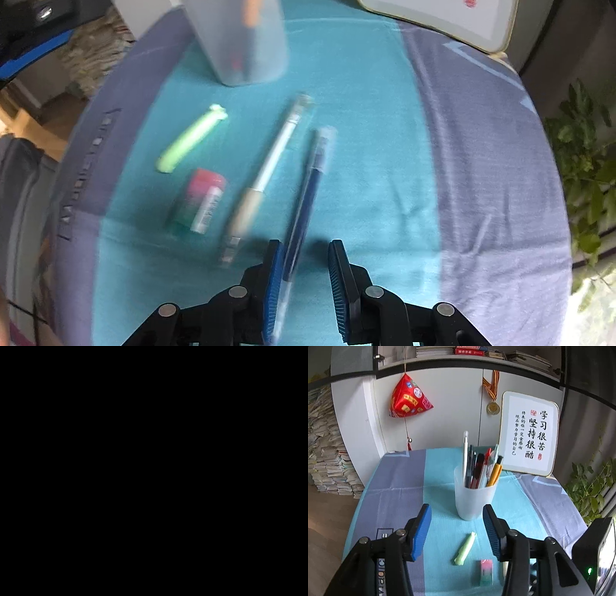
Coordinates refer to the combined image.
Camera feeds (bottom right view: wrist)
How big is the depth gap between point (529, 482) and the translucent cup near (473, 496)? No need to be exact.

5in.

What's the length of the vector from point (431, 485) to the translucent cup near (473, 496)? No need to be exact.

6in.

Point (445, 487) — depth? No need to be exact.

12in.

